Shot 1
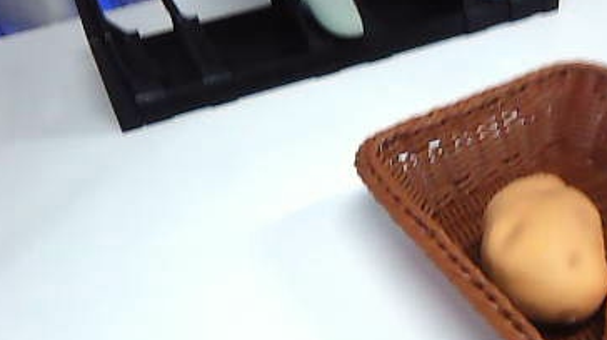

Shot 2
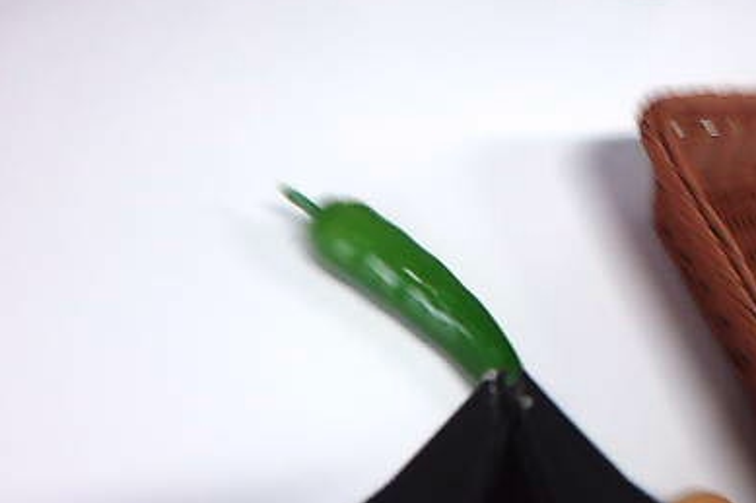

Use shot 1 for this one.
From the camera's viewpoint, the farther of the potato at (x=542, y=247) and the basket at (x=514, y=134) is the basket.
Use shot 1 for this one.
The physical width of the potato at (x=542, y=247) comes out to 6.4 cm.
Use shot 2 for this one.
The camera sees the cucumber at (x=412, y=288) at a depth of 36.9 cm.
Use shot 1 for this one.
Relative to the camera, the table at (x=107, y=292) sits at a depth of 47.7 cm.
